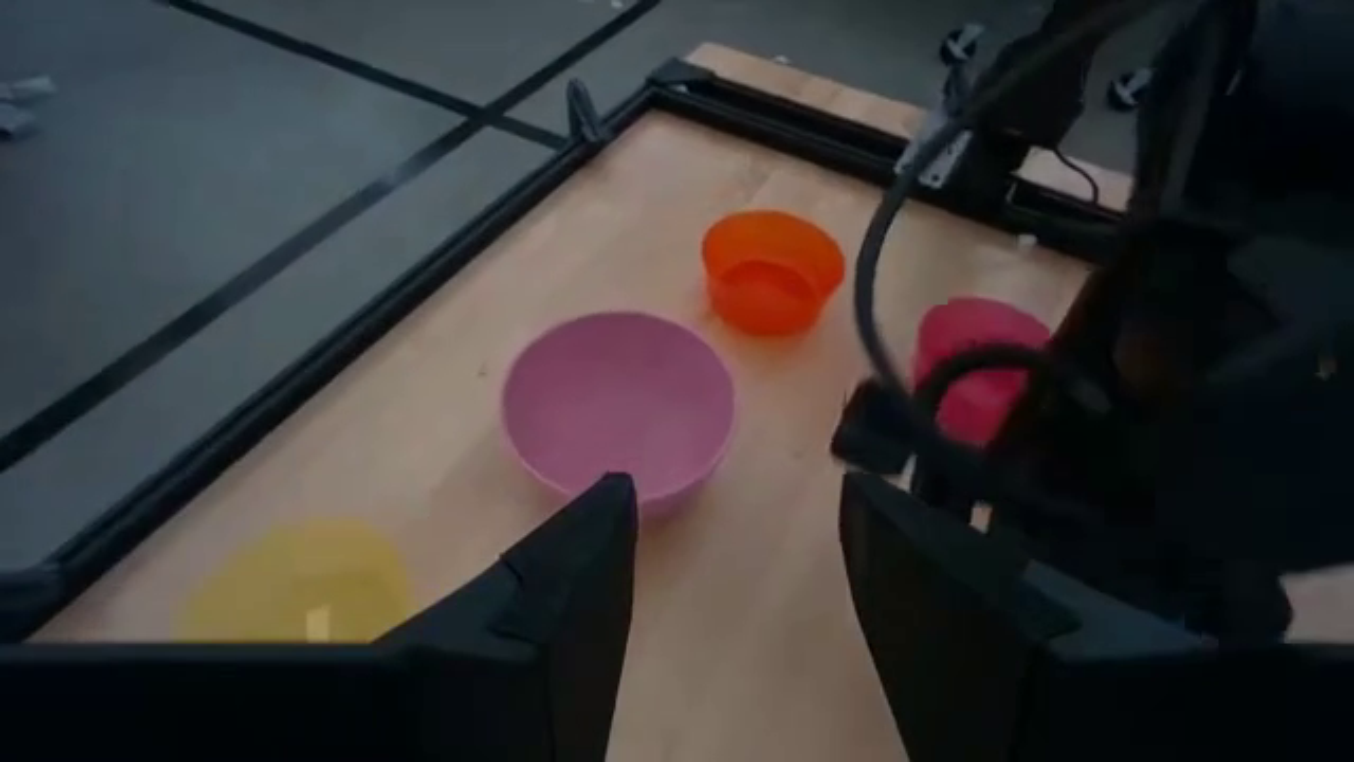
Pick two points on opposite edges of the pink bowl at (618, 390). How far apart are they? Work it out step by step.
Physical span: about 14.8 cm
Opposite edges: (507, 386), (731, 431)
Span in the image = sqrt((731 - 507)^2 + (431 - 386)^2) = 228 px
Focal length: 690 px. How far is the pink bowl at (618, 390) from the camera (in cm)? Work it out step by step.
Depth = focal length * physical span / span in the image = 690 * 14.8 / 228 = 44.8 cm
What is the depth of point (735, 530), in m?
0.460
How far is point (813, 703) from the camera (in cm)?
39.2
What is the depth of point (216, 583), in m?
0.400
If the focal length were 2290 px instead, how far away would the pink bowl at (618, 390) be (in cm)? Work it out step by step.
Depth = focal length * physical span / span in the image = 2290 * 14.8 / 228 = 148.6 cm
